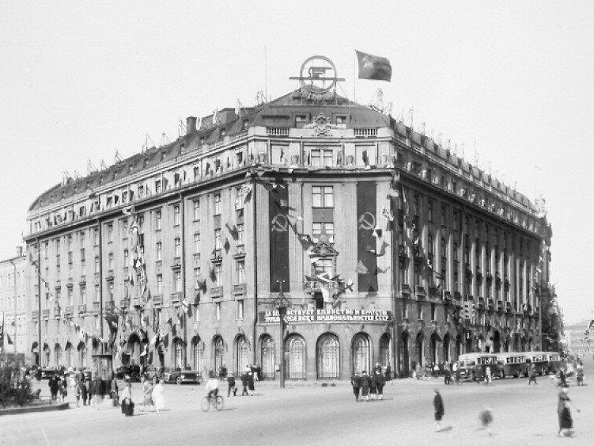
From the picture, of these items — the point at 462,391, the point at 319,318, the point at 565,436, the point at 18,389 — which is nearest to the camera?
the point at 565,436

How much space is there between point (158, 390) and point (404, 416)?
10947mm

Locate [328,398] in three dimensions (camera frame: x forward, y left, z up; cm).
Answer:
(5136, -172, -951)

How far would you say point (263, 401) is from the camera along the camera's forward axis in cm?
4943

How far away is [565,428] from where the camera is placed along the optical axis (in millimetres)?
28517

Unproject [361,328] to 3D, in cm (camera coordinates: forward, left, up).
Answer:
(7740, -525, -863)

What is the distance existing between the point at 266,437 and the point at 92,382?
22.3 meters

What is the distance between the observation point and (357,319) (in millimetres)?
77218

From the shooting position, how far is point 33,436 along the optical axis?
31.0 m

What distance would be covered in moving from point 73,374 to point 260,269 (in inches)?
686

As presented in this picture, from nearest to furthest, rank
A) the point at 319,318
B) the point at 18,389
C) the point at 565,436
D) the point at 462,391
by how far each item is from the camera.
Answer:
1. the point at 565,436
2. the point at 18,389
3. the point at 462,391
4. the point at 319,318

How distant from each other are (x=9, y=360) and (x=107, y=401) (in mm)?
5349

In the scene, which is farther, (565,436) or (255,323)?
(255,323)

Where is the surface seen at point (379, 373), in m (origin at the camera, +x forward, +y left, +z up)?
(51.16, -4.46, -8.15)

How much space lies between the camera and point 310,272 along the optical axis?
79928mm

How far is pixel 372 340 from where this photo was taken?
255ft

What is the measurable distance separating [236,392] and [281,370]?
647cm

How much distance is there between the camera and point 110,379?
2022 inches

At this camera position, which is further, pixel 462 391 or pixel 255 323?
pixel 255 323

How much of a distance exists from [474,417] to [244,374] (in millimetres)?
22962

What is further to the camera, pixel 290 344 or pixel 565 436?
pixel 290 344

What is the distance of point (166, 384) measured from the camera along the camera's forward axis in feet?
246

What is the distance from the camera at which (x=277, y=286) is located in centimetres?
7988
